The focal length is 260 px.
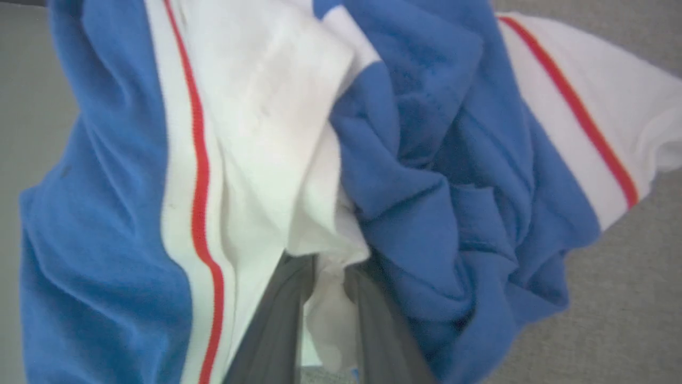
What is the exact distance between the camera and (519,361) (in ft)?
0.370

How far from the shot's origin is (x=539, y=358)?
113mm

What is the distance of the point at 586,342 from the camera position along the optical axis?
4.44 inches

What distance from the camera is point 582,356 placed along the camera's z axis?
0.366 feet

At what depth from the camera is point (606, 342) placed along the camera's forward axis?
0.368ft

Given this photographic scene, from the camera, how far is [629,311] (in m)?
0.114

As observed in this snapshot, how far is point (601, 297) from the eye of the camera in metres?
0.116

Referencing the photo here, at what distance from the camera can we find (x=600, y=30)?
0.155 m

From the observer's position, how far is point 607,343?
0.368ft
